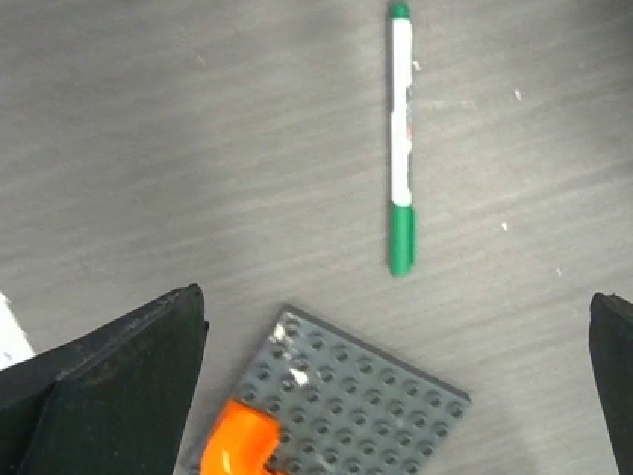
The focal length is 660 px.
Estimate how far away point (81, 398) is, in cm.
9.2
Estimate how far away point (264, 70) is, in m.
0.324
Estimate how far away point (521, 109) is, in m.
0.347
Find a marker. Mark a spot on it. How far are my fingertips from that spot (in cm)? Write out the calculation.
Where the fingertips would meet: pixel (394, 300), depth ≈ 14.9 cm
Marker: pixel (399, 12), depth ≈ 32.0 cm
Ahead = object depth - fingertip depth = 32.0 - 14.9 = 17.1 cm
Right of the fingertips ≈ 0.0 cm
Down from the fingertips ≈ -12.0 cm
Distance = √(ahead² + right² + down²) = √(17.1² + 0.0² + (-12.0)²) = 20.9 cm
